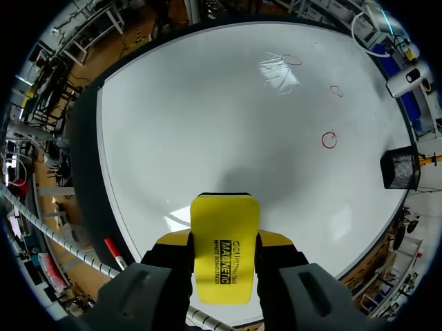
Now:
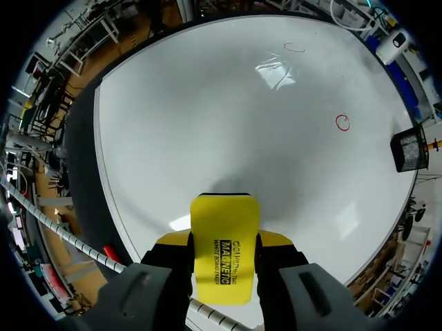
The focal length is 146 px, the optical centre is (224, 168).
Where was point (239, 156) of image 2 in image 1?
[235, 161]
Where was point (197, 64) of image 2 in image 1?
[201, 66]
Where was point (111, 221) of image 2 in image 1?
[111, 214]
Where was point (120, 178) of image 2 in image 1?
[121, 173]
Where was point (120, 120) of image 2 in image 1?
[123, 117]
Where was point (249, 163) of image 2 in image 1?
[243, 169]
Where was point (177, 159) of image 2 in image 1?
[176, 160]
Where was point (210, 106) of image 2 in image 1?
[210, 111]
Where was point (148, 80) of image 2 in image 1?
[152, 78]
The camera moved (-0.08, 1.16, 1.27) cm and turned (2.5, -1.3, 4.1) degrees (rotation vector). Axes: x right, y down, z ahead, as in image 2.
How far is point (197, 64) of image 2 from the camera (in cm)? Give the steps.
In image 1: (201, 66)
Lens distortion: too large to triangulate
Depth by eye ≈ 17.4 cm
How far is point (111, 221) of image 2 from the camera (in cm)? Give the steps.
In image 1: (111, 214)
Lens distortion: too large to triangulate
Depth by eye ≈ 15.5 cm
